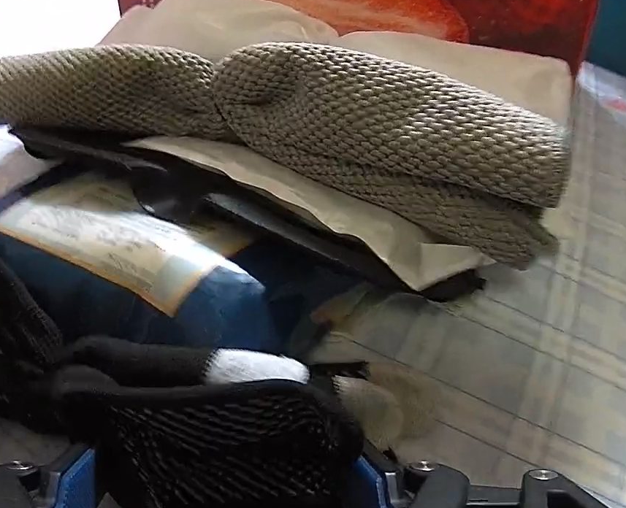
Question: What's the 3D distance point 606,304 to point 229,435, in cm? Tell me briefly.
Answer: Best guess: 19.4 centimetres.

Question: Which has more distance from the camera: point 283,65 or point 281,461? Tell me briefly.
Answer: Point 283,65 is the more distant one.

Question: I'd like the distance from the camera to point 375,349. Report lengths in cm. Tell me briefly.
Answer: Somewhere near 20.4 centimetres.

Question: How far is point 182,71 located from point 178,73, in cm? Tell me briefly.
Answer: Roughly 0.2 centimetres.

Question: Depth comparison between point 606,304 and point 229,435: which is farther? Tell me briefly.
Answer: Point 606,304, it's more distant.

